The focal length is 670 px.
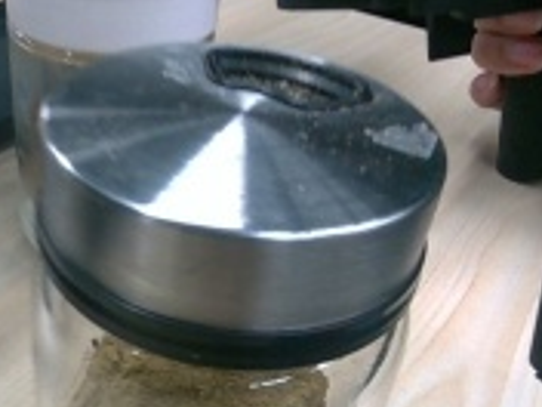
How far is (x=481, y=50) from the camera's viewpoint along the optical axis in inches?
10.64

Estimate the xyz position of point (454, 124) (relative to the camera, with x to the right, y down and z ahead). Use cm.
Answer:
(8.5, -3.7, 33.3)

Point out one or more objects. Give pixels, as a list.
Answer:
- steel-lidded spice jar [229, 285]

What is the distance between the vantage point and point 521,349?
0.203 meters

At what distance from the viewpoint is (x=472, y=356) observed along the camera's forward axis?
0.649 feet

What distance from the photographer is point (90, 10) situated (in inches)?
6.00

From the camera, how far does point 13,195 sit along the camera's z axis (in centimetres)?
22.4

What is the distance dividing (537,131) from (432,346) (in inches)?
5.00

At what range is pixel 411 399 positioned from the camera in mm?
179

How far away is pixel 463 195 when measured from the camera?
279 mm

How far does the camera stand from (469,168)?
0.300 m

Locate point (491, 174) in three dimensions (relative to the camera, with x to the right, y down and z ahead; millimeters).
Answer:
(91, -12, 298)
